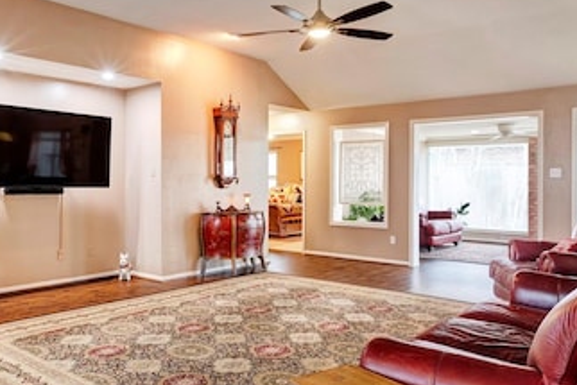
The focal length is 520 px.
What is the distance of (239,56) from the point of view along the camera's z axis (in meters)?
7.31

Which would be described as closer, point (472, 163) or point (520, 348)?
point (520, 348)

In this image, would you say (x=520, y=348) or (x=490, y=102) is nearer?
(x=520, y=348)

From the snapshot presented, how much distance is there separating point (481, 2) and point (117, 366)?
4823mm

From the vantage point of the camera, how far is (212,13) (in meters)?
5.52

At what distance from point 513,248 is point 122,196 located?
457 centimetres

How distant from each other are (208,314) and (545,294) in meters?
2.63

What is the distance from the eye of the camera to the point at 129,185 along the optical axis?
21.7 feet

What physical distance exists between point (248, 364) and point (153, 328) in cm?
111

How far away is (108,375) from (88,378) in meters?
0.13

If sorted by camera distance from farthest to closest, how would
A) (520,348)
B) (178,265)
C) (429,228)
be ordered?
1. (429,228)
2. (178,265)
3. (520,348)

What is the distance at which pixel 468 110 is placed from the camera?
315 inches

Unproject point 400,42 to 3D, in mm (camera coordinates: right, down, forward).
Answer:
(1348, -1904, 6824)

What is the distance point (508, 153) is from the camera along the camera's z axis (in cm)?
1237

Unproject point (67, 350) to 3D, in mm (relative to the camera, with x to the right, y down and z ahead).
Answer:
(-1620, 1153, 3559)

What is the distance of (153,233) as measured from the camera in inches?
249

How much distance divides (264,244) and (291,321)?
2.68 m

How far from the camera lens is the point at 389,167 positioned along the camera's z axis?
8.58 m

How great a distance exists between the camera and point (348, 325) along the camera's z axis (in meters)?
4.61

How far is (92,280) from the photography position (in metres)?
6.13

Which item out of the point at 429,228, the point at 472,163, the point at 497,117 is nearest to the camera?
the point at 497,117

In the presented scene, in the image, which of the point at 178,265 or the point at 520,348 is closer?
the point at 520,348

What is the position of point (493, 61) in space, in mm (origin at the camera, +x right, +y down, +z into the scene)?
(2501, -1655, 7029)
